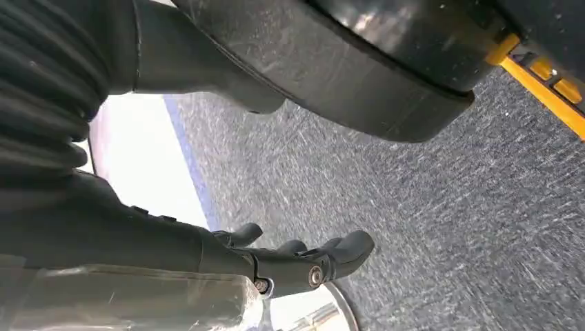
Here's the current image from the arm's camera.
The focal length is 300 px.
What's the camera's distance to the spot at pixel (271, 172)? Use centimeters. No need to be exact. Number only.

97

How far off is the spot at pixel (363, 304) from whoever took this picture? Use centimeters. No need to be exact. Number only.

73

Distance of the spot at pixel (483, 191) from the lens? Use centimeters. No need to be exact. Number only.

53

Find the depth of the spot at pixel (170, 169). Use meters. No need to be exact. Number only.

1.51

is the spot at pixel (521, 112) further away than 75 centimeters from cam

No

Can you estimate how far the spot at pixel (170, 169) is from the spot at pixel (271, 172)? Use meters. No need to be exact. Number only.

0.78

